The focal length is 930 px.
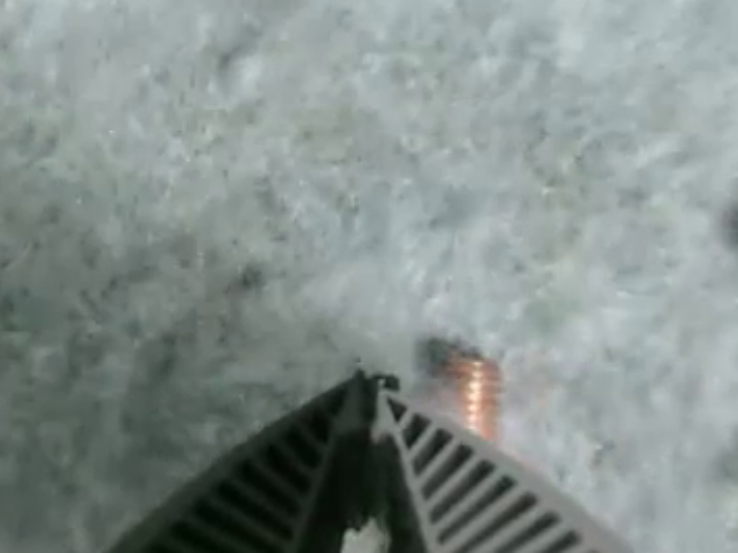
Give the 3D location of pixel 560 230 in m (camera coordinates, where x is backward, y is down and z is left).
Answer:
(-0.131, -0.006, -0.027)

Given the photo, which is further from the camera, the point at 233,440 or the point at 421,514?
the point at 233,440

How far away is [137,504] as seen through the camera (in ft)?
0.469

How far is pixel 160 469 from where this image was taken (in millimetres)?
142

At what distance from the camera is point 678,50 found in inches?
5.01

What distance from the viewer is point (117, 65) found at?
138 mm

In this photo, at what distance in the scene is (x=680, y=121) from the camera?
5.04 inches

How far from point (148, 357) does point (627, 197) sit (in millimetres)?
74

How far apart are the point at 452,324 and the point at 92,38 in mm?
67

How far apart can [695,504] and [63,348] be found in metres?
0.095

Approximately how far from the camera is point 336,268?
0.136 m

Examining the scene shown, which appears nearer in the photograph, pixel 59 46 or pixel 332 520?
pixel 332 520

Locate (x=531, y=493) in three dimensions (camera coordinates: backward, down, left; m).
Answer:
(-0.100, 0.023, -0.017)

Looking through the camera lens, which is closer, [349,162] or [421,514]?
[421,514]

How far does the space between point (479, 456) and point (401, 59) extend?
5.8 centimetres

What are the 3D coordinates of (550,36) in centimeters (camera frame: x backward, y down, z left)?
(-12.9, -3.4, -2.5)

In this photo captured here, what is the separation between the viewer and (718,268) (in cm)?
12.9

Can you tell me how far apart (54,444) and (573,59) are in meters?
0.095

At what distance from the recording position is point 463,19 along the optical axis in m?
0.131

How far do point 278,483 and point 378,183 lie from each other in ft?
0.156

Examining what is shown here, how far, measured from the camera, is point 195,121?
5.39 inches
